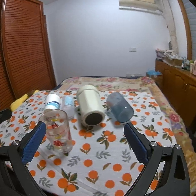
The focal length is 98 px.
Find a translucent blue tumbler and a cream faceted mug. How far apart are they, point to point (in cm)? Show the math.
Translucent blue tumbler: at (119, 108), depth ≈ 28.4 cm
Cream faceted mug: at (90, 107), depth ≈ 27.6 cm
Offset across the image ≈ 9.1 cm
Depth offset = 28.4 - 27.6 = 0.8 cm
Total distance = √(offset across the image² + depth offset²) = √(9.1² + 0.8²) = 9.1 cm
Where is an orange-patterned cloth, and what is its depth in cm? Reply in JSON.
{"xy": [95, 158], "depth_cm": 20.0}
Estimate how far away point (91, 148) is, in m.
0.227
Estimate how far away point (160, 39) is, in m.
1.464
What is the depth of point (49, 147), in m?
0.233
